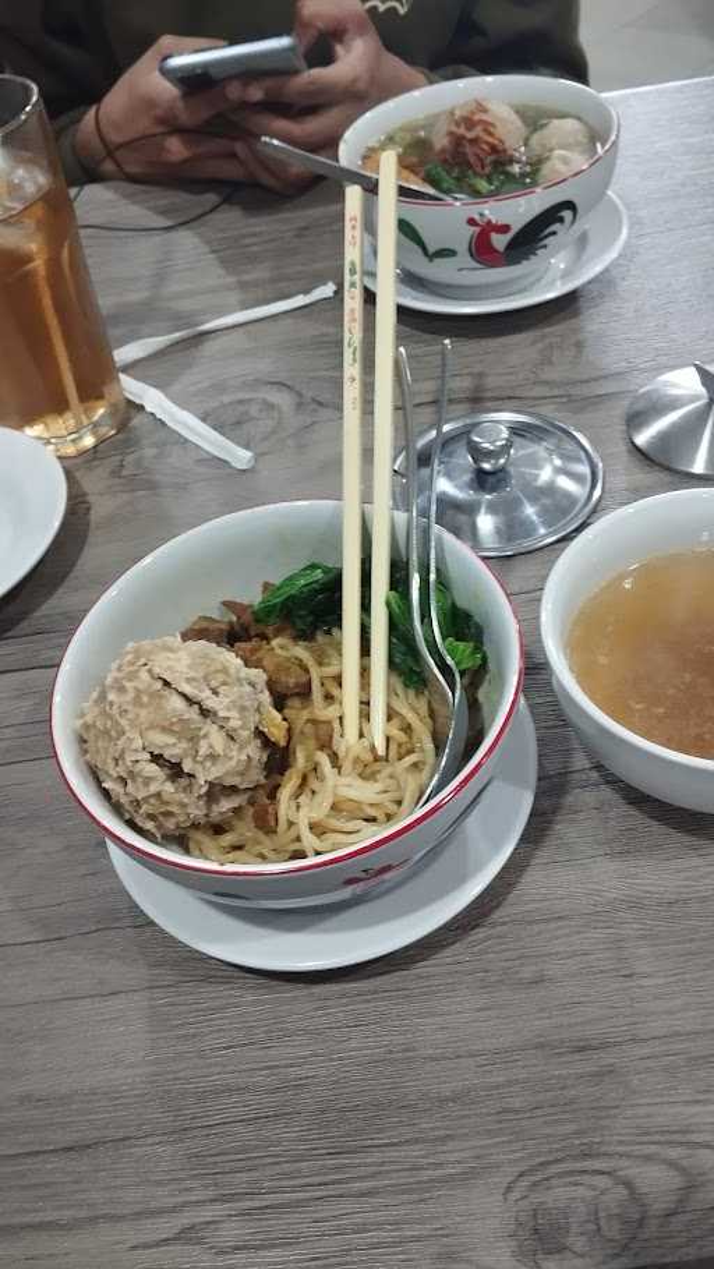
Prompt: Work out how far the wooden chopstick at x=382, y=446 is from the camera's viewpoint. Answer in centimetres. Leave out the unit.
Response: 57.9

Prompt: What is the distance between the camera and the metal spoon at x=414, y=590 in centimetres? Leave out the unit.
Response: 58.4

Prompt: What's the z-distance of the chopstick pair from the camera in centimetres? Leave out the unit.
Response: 58.1

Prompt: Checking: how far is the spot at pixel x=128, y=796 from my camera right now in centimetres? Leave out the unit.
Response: 54.4

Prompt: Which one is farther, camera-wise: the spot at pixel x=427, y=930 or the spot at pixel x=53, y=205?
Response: spot at pixel x=53, y=205

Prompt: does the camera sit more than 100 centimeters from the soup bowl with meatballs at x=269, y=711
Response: No.

